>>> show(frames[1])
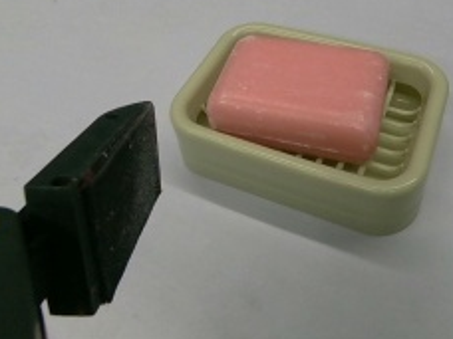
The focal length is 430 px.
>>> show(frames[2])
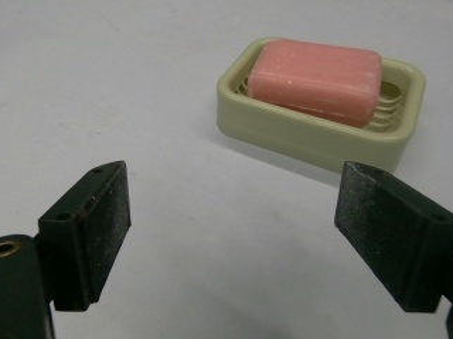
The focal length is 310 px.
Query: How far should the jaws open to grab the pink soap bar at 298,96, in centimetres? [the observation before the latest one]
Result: around 5.3 centimeters
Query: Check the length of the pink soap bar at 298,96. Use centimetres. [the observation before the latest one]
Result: around 7.4 centimeters
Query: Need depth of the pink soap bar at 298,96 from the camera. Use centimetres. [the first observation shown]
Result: around 18.7 centimeters
